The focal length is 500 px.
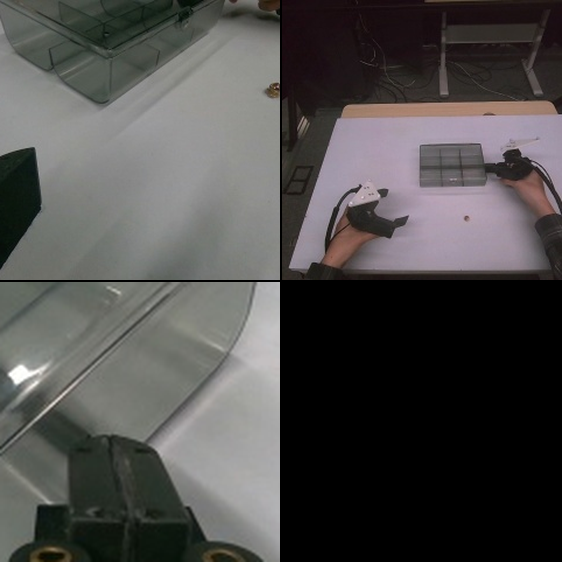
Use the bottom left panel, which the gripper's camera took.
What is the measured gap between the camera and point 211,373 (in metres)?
0.14

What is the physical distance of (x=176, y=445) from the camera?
0.13 m

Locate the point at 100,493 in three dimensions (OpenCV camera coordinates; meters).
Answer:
(-0.006, 0.011, 0.078)

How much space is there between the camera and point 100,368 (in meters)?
0.09

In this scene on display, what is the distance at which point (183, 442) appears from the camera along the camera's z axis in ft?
0.44

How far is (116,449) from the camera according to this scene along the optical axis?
92mm

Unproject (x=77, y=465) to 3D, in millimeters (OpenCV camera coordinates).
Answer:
(-11, 8, 85)

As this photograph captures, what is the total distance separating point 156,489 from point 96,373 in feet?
0.08

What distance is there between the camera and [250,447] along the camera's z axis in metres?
0.13

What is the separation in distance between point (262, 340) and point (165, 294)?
64mm

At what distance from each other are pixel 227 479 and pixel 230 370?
0.03 meters

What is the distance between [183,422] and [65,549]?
77 mm

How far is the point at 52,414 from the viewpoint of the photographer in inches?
3.40

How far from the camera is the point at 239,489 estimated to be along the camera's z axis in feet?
0.42

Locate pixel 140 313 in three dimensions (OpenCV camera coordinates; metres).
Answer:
(0.000, -0.020, 0.093)

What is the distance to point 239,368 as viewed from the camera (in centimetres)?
14.7
